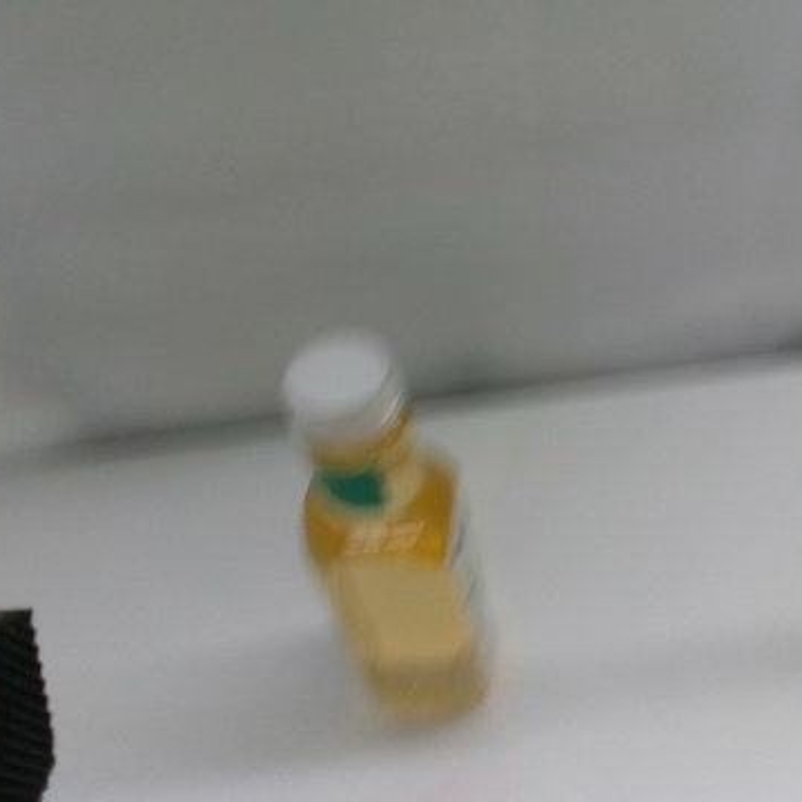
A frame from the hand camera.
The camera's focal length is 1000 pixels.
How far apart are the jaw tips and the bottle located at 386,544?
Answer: approximately 23.8 cm
